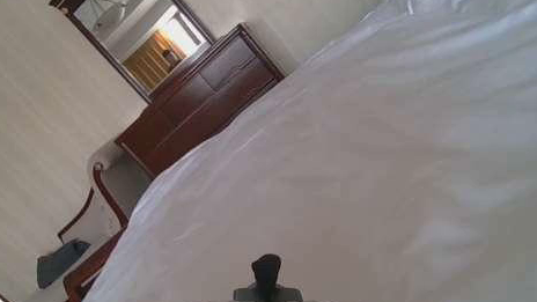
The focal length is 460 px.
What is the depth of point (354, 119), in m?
0.607
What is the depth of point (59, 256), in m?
3.622
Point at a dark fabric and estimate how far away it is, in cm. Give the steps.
Location: (53, 264)
Edges: (37, 276), (83, 241)
Apparent span = √((83 - 37)² + (276 - 241)²) = 58 px
Physical span ≈ 45.1 cm
Distance from the camera = focal length · physical span / apparent span = 460 · 45.1 / 58 = 357.7 cm
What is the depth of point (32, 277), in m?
4.064
